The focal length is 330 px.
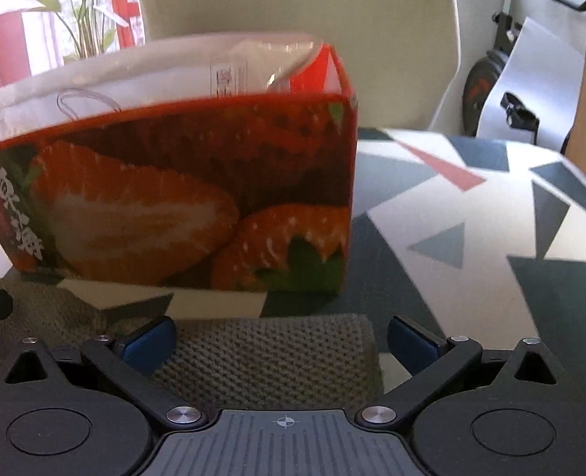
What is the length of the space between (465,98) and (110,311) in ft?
5.42

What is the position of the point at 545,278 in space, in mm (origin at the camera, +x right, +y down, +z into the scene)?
(201, 32, 206)

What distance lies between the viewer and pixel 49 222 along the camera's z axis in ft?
0.63

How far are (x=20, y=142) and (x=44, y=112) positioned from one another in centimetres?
2.9

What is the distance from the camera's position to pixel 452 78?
0.43 m

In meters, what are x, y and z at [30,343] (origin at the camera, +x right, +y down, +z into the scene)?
(-0.075, 0.030, 0.069)

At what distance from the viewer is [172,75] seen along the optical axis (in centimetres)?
15.6

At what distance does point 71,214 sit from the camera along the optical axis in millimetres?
186

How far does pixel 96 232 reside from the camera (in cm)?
19.3

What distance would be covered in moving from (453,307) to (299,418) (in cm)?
17.5

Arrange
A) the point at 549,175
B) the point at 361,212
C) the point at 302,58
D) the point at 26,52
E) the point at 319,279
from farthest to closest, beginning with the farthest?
the point at 26,52
the point at 549,175
the point at 361,212
the point at 319,279
the point at 302,58

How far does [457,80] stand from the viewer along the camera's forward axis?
137.8 centimetres

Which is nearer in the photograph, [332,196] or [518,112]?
[332,196]

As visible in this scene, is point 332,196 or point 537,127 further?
point 537,127

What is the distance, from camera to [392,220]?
0.904 ft

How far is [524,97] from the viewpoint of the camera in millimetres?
817

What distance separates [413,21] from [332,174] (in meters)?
0.32

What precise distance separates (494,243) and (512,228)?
0.04 m

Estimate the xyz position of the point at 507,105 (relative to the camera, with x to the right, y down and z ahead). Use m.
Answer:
(0.637, -0.390, 0.777)

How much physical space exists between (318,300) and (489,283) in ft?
0.42

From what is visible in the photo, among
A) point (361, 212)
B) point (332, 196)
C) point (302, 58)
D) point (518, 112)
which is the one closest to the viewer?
point (302, 58)

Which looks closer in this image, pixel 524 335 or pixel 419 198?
pixel 524 335

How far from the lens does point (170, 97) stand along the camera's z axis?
0.16m
